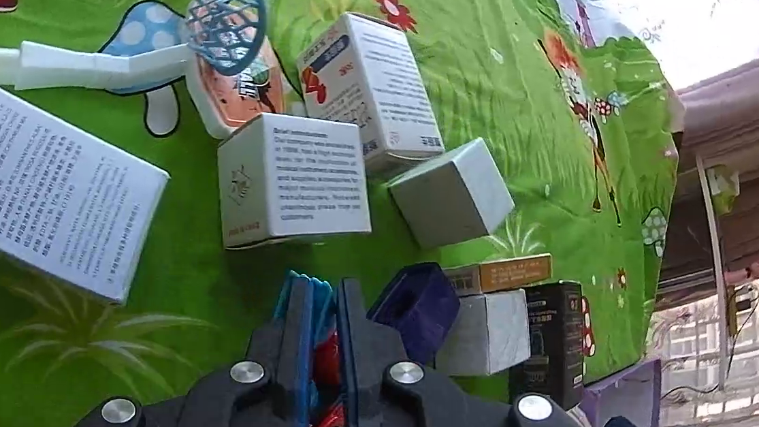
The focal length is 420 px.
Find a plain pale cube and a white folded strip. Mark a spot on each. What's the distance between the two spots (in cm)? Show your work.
Plain pale cube: pixel (450, 193), depth ≈ 18.6 cm
White folded strip: pixel (76, 66), depth ≈ 13.0 cm
Gap in the image plane ≈ 15.5 cm
Depth gap = 18.6 - 13.0 = 5.6 cm
Straight-line distance = √(gap in the image plane² + depth gap²) = √(15.5² + 5.6²) = 16.5 cm
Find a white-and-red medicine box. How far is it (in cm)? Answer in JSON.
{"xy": [368, 90], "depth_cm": 16.3}
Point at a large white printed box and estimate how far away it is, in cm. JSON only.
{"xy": [22, 178], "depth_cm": 9.3}
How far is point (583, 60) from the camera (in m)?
0.53
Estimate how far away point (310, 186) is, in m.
0.14
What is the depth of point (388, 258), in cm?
20.0
